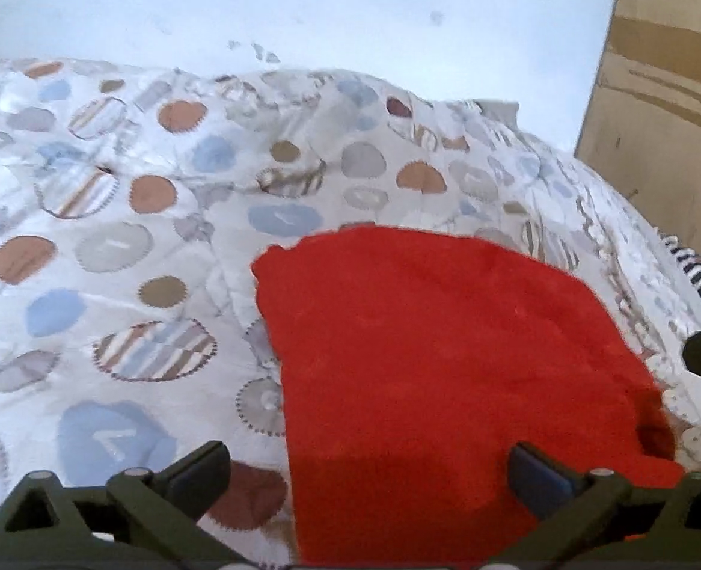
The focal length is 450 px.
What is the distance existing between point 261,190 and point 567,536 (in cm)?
45.1

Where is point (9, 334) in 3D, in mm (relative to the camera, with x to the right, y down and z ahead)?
(-252, 27, 258)

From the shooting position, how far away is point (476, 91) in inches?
53.09

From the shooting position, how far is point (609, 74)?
1228 millimetres

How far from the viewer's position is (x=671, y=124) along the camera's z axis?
963 mm

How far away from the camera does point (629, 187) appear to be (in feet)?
3.792

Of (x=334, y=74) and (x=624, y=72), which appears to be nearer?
(x=334, y=74)

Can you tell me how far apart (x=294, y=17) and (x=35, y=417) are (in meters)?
1.338

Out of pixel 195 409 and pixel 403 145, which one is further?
pixel 403 145

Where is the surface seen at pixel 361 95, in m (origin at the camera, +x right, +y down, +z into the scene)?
(0.013, -0.271, 0.600)

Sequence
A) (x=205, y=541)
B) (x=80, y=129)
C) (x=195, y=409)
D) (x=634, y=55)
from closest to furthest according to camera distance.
1. (x=205, y=541)
2. (x=195, y=409)
3. (x=80, y=129)
4. (x=634, y=55)

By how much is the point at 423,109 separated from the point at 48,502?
0.690 meters

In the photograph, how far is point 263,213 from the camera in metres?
0.434

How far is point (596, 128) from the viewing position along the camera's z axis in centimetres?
132.4

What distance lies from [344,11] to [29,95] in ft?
3.302

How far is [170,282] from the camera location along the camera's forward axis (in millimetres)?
334

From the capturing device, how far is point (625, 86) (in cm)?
115.1

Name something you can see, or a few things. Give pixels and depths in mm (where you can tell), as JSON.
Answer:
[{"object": "red garment", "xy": [442, 377]}, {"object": "patterned bedspread", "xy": [94, 234], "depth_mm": 357}]
